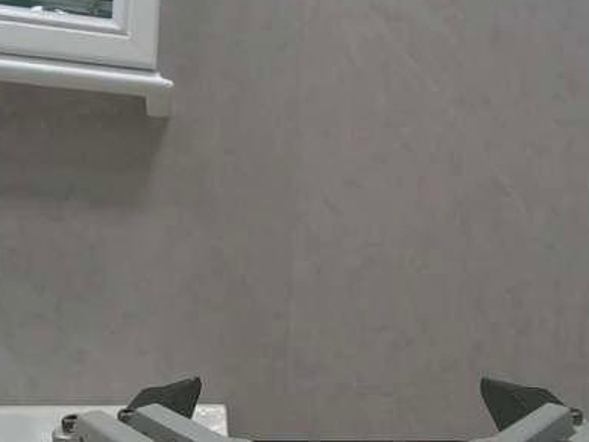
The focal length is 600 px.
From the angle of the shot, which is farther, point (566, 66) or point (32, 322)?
point (566, 66)

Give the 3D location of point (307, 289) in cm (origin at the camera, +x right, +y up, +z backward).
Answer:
(1.7, -9.1, -77.6)

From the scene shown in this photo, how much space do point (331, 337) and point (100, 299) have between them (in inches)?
11.69

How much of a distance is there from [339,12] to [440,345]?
47.9cm

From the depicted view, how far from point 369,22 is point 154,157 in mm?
348

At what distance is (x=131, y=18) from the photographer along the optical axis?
0.641m

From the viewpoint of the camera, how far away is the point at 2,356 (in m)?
0.690

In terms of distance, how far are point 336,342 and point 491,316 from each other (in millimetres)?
234

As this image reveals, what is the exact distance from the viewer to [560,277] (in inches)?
33.93

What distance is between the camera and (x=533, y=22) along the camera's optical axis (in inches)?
34.70

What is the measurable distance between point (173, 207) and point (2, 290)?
22.2cm

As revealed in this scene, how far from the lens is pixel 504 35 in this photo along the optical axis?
868 mm

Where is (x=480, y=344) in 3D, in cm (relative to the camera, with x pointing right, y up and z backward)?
(26.6, -17.6, -82.5)

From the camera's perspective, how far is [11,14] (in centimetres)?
61.8

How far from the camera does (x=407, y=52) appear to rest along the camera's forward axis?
32.75 inches

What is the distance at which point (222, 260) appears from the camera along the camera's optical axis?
2.476ft

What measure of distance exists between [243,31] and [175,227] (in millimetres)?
270

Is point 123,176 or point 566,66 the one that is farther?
point 566,66

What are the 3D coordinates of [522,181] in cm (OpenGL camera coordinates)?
(33.6, 5.8, -85.8)

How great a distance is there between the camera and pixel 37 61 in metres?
0.623
